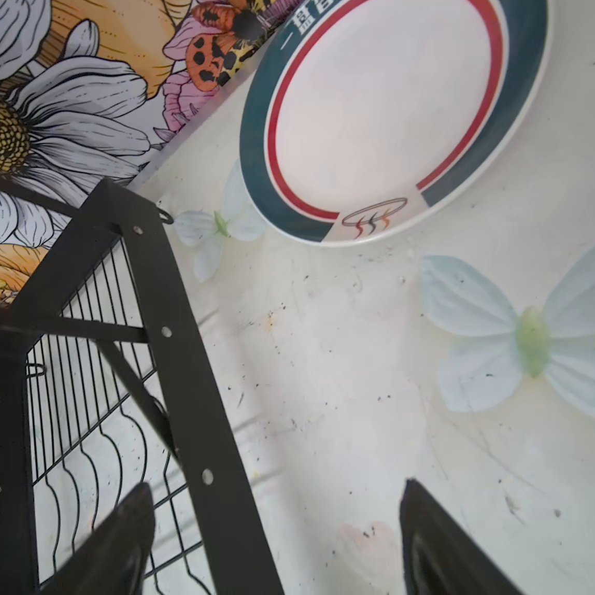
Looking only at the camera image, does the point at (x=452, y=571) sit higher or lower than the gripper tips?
lower
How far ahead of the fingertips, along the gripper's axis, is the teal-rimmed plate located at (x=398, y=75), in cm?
20.7 centimetres
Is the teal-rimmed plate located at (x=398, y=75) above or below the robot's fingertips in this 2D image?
above
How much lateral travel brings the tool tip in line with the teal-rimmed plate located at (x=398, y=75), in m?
right: 0.084 metres
